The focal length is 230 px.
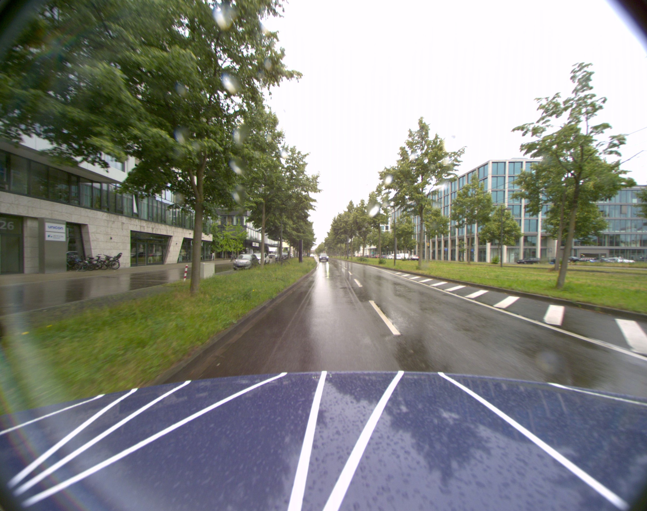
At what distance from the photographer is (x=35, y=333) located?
13.0 feet

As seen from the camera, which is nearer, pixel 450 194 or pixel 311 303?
pixel 311 303

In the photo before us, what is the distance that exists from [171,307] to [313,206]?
14.5m

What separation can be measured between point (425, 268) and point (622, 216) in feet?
236

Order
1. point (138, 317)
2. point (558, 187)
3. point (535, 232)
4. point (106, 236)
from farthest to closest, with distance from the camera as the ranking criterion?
point (535, 232), point (106, 236), point (558, 187), point (138, 317)

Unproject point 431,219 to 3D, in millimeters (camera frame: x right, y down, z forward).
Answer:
(16426, -6007, 35107)

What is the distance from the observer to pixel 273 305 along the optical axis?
717cm

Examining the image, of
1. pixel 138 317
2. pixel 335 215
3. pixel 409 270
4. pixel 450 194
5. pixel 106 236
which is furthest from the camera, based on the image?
pixel 450 194

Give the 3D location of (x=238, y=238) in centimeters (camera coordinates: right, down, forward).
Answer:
(-2072, -455, 5434)

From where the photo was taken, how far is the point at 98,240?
1772 cm

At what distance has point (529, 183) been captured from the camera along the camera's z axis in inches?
727

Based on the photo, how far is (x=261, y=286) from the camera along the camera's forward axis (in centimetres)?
918

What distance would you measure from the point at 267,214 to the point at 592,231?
122 feet

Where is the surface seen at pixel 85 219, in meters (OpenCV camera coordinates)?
(-17.59, -2.81, 16.71)

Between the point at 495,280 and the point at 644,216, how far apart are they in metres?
23.3

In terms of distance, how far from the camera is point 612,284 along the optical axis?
1000 cm

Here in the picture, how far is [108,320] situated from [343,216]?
42.3 meters

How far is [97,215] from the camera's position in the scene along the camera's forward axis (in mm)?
17614

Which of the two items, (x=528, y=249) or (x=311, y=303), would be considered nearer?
(x=311, y=303)

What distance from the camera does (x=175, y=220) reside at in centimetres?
2801

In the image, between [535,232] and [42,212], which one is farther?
[535,232]

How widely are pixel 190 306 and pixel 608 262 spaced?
5074cm

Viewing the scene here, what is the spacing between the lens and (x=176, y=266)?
23.6 meters
